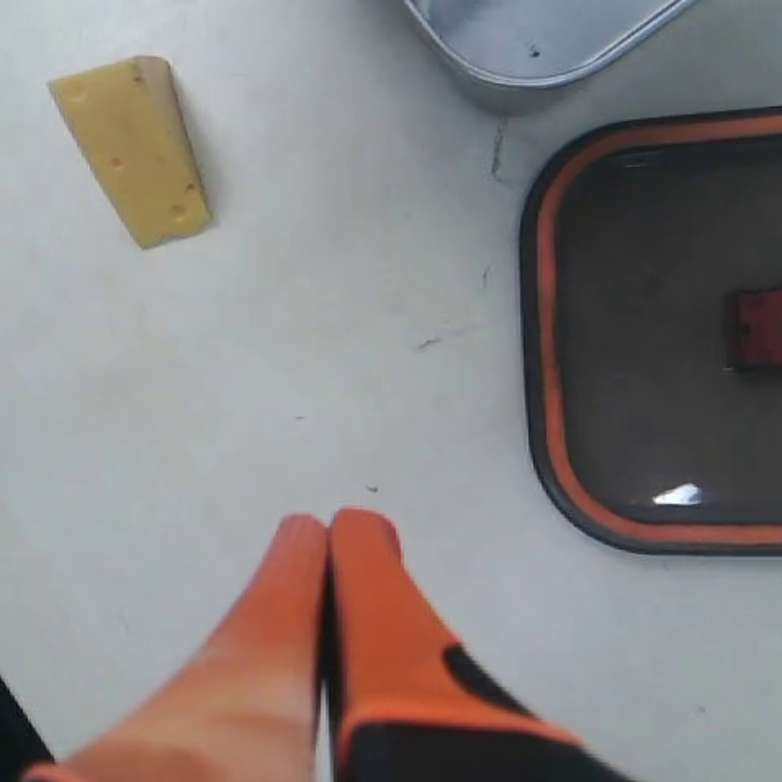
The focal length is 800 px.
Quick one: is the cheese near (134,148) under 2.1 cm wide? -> no
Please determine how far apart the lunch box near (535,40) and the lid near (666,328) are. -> 11.8 cm
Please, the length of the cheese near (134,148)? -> 6.9 cm
